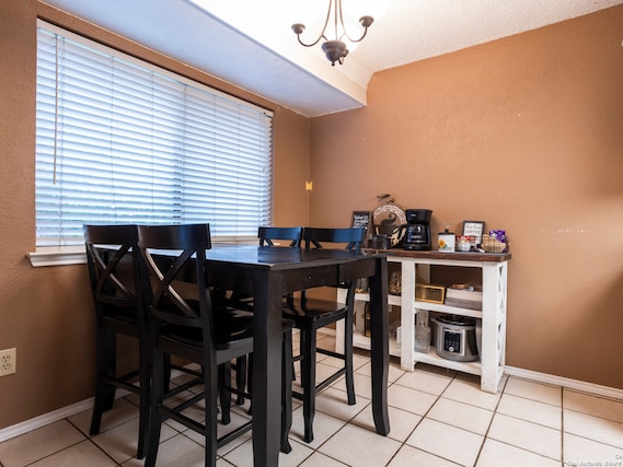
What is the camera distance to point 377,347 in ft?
5.60

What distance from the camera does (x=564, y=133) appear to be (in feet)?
7.60

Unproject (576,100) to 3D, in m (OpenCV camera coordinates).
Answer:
(1.69, -0.85, 2.28)

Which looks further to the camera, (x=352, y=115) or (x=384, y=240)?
(x=352, y=115)

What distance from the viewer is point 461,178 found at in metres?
2.70

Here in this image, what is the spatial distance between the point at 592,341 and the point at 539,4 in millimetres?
2101

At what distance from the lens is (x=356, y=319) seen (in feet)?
9.69

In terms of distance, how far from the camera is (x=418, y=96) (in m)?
2.88

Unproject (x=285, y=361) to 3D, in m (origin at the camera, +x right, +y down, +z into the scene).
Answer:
(-0.12, 0.56, 1.57)

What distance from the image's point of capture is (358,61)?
2.90 m

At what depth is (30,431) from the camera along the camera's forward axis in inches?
68.4

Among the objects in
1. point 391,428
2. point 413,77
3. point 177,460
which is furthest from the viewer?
point 413,77

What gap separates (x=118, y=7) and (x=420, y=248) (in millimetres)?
2367

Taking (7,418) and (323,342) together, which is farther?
(323,342)

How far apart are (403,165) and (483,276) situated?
45.1 inches

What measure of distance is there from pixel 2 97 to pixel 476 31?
2.80 meters

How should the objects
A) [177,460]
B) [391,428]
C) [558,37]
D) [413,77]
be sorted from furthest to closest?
[413,77] → [558,37] → [391,428] → [177,460]

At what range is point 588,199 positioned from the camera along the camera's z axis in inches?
88.2

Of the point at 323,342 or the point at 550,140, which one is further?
the point at 323,342

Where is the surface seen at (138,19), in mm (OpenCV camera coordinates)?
(-937, -1163, 1928)

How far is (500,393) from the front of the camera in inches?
87.6

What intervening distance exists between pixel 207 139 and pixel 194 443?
1979 mm

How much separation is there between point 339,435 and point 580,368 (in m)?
1.67
